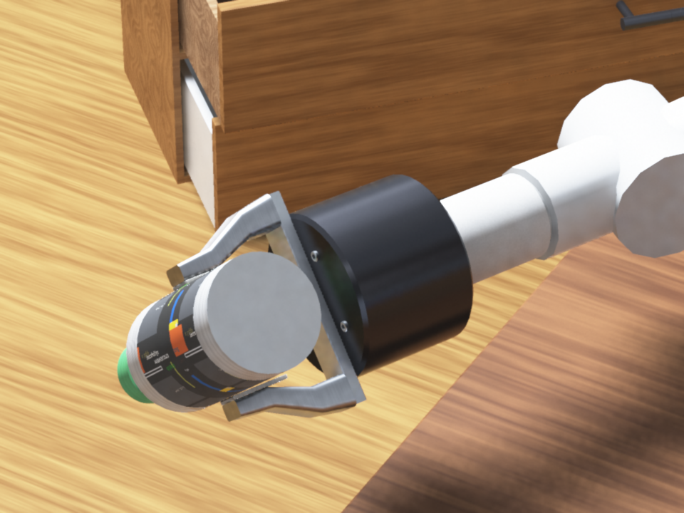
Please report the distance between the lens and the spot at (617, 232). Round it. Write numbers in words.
one hundred thirty-eight centimetres
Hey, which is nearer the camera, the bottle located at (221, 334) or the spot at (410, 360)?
the bottle located at (221, 334)
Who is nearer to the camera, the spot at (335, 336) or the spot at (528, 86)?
the spot at (335, 336)
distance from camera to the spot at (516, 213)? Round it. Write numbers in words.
one hundred thirty-four centimetres
